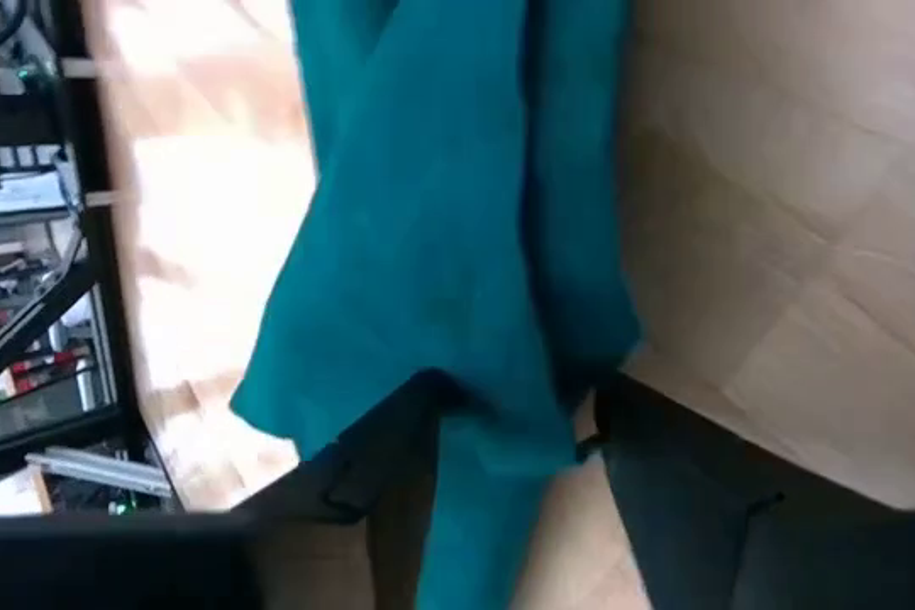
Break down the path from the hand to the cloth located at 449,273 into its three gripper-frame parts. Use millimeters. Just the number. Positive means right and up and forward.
[-15, 20, 16]
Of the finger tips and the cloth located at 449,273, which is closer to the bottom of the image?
the finger tips
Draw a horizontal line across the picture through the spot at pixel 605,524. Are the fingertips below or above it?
above
